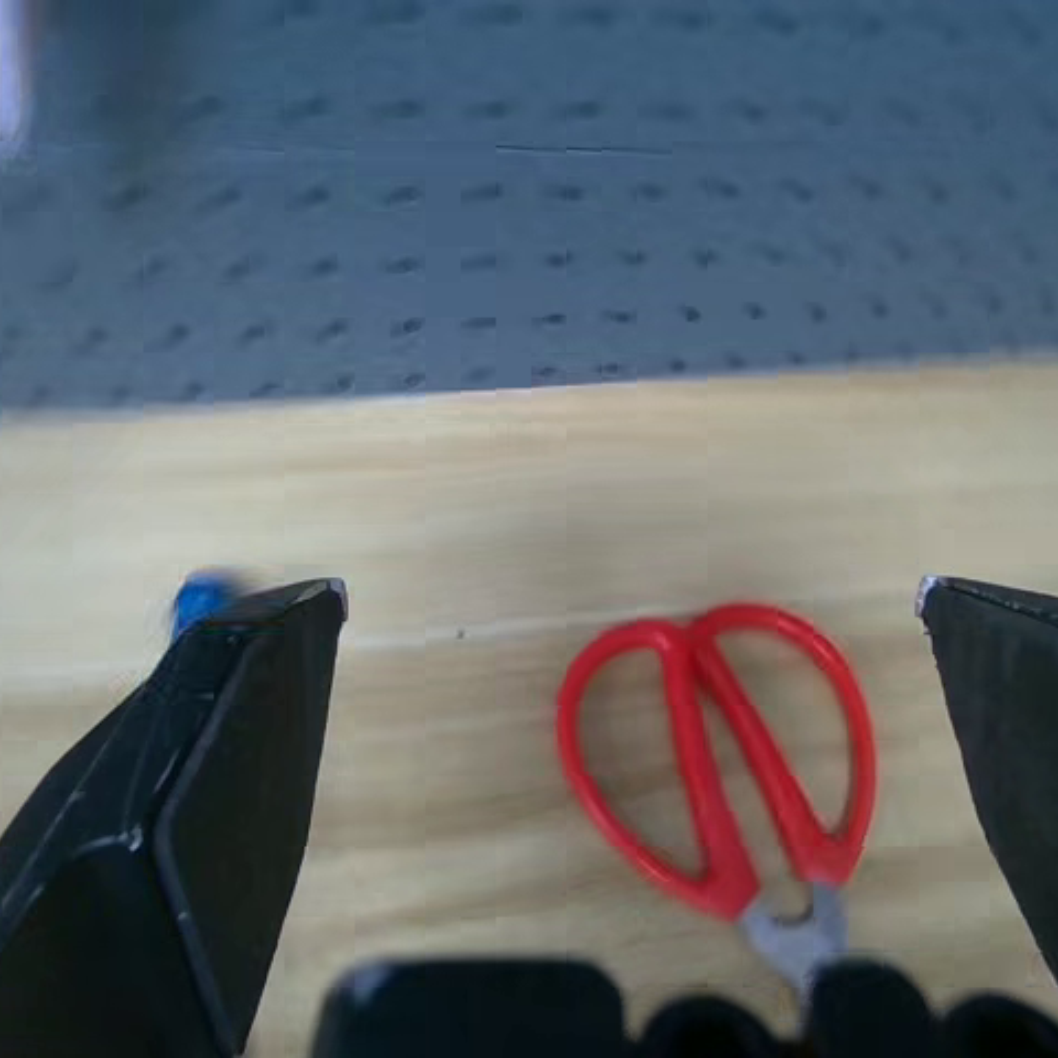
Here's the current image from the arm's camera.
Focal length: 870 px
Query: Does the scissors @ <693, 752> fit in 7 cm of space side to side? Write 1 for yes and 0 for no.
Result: 0
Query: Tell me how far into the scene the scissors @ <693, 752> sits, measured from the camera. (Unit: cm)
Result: approximately 22.9 cm
